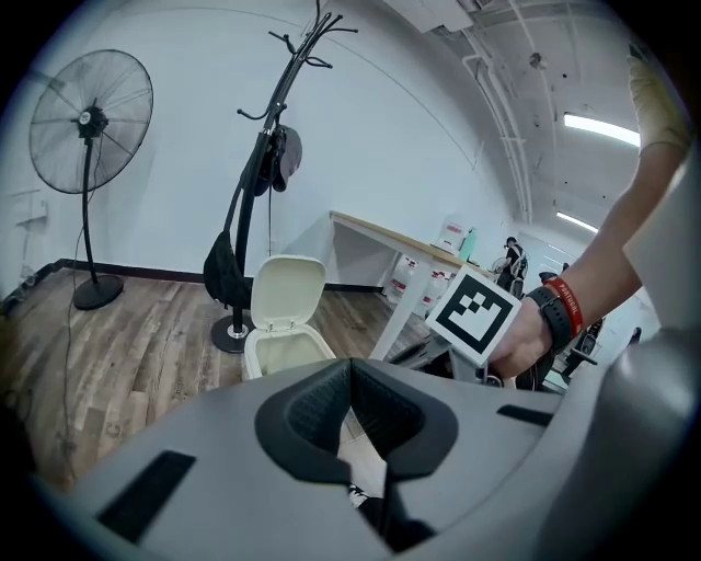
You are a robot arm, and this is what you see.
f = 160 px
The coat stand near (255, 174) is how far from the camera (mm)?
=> 550 mm from the camera.
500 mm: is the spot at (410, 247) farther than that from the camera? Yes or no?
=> Yes.
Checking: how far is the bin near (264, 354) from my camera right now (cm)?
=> Depth: 49.6 cm.
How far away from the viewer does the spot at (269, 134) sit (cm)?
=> 49.9 cm.
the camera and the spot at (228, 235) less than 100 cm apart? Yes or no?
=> Yes.
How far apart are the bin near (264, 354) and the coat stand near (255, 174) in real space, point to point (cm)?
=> 67.8 cm or so.
